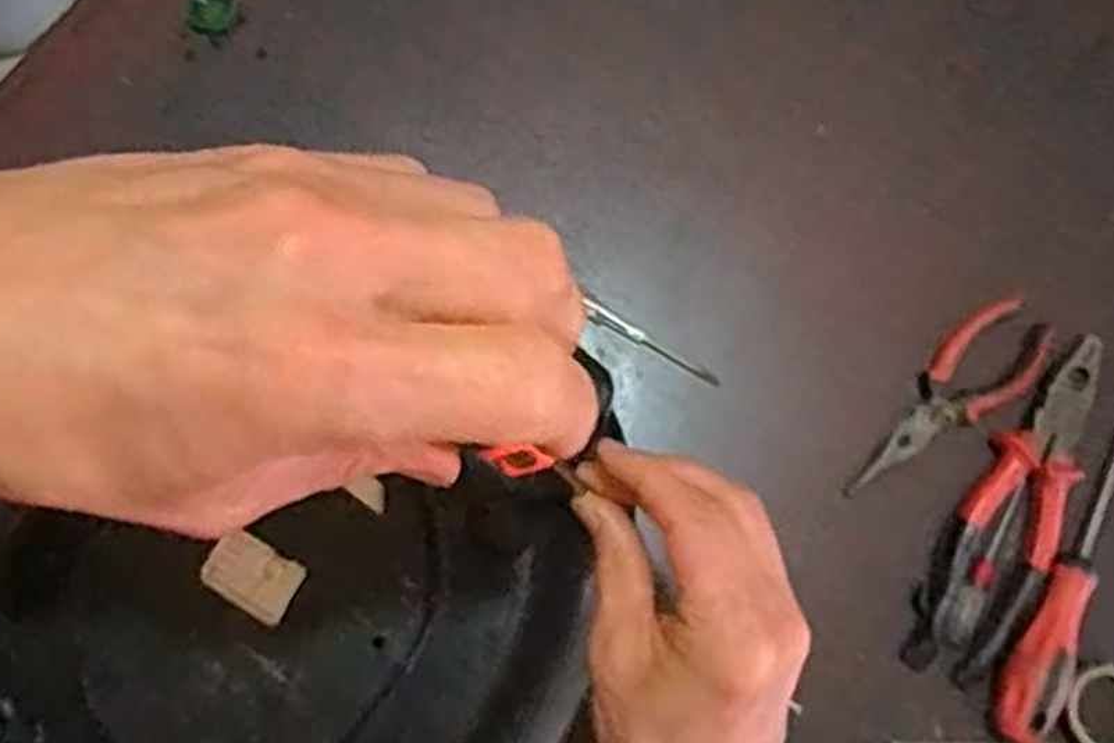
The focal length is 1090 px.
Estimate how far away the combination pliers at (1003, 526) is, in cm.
62.0
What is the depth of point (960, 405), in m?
0.635
